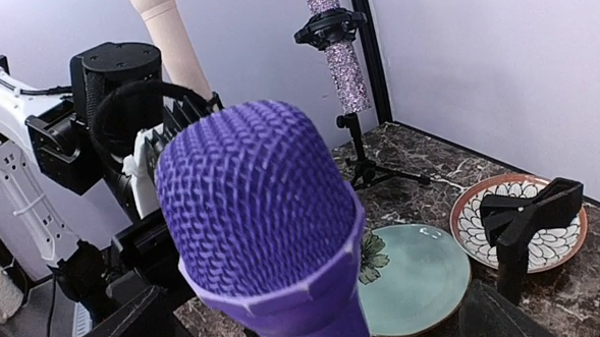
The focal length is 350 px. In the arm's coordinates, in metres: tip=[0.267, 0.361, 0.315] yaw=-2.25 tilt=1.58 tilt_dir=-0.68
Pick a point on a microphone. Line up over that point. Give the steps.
Microphone: at (263, 214)
Spot straight below the gripper: (317, 310)
Offset right in the image ≈ 0.000 m
Offset up in the image ≈ -0.009 m, ignoring height (the point only appears above the landing spot because of the viewpoint)
Image right, in the arm's axes = (cos(yaw), sin(yaw)) = (cos(-2.25), sin(-2.25)) = (-0.628, -0.778)
Image up, in the arm's axes = (-sin(yaw), cos(yaw)) = (0.778, -0.628)
Move = offset right × image right + offset up × image up = 0.000 × (-0.628, -0.778) + (-0.009) × (0.778, -0.628) = (-0.007, 0.006) m
Target = tip + move = (0.267, 0.361) + (-0.007, 0.006) = (0.260, 0.367) m
Distance to move = √((-0.007)² + 0.006²) = 0.009 m
Lined up before the move (within 0.02 m)? 0.009 < 0.02, so yes
